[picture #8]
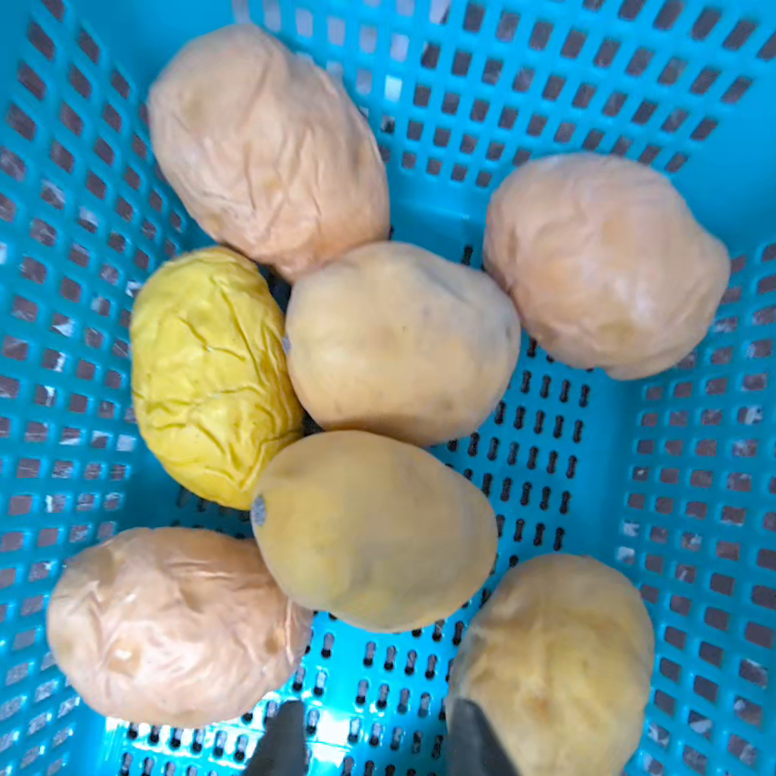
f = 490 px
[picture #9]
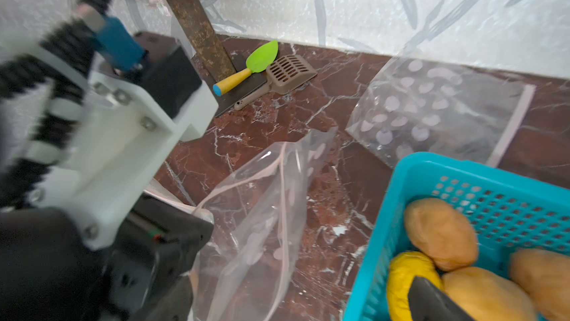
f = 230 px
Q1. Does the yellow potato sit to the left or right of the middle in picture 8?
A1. left

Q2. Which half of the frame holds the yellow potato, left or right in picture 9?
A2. right

